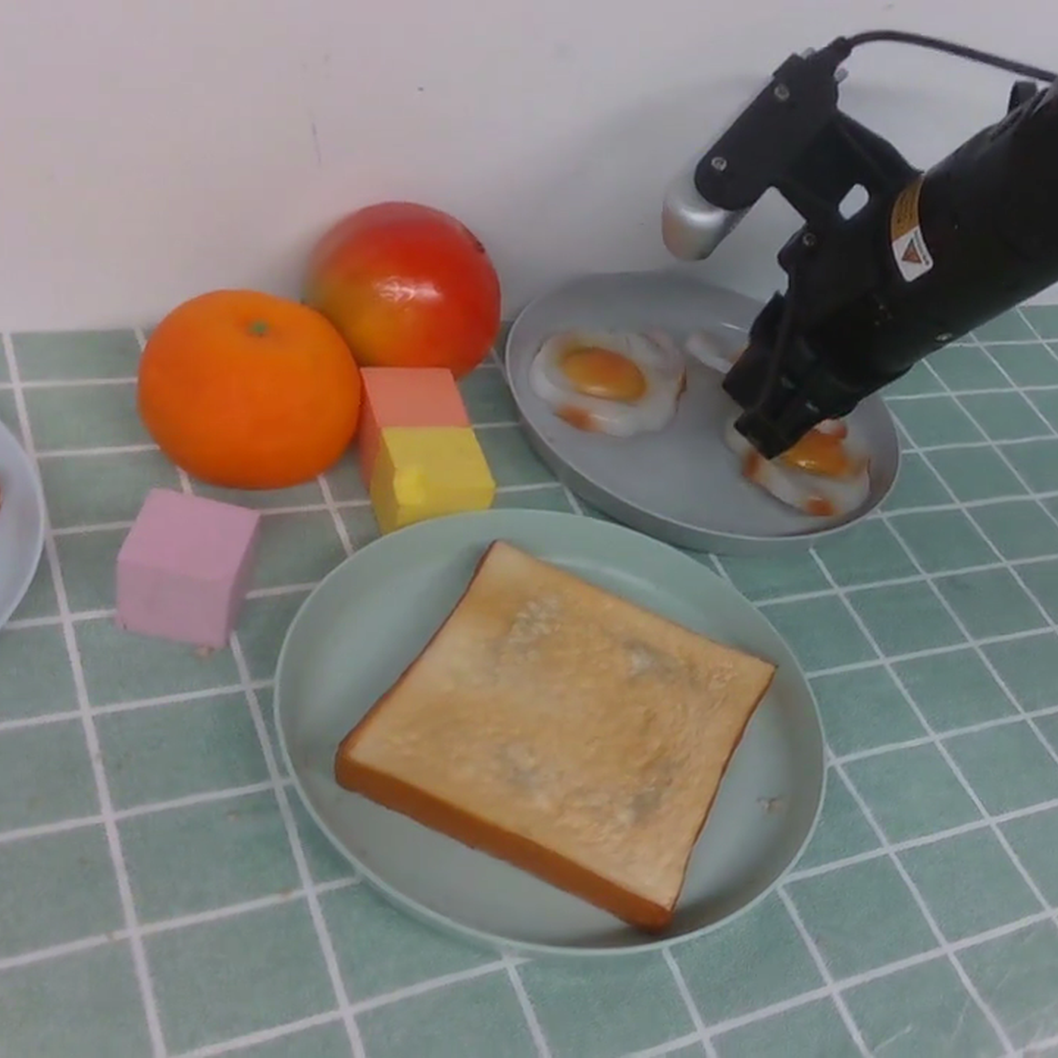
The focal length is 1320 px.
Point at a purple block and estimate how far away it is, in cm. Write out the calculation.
Position in the image: (184, 563)
Edges: (167, 638), (201, 498)
Span in the image = √((201 - 167)² + (638 - 498)²) = 144 px
Actual span ≈ 4.7 cm
Depth = focal length × actual span / span in the image = 1320 × 4.7 / 144 = 43.1 cm
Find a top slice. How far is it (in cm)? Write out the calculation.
Position in the image: (550, 736)
Edges: (414, 663), (712, 798)
Span in the image = √((712 - 414)² + (798 - 663)²) = 327 px
Actual span ≈ 10.6 cm
Depth = focal length × actual span / span in the image = 1320 × 10.6 / 327 = 42.8 cm
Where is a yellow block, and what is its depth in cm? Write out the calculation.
Position in the image: (432, 479)
Edges: (372, 484), (484, 456)
Span in the image = √((484 - 372)² + (484 - 456)²) = 115 px
Actual span ≈ 4.2 cm
Depth = focal length × actual span / span in the image = 1320 × 4.2 / 115 = 48.2 cm
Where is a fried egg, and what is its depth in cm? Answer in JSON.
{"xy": [601, 376], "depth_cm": 60.1}
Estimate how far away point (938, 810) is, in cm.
48.3
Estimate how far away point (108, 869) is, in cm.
37.4
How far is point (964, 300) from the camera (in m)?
0.465
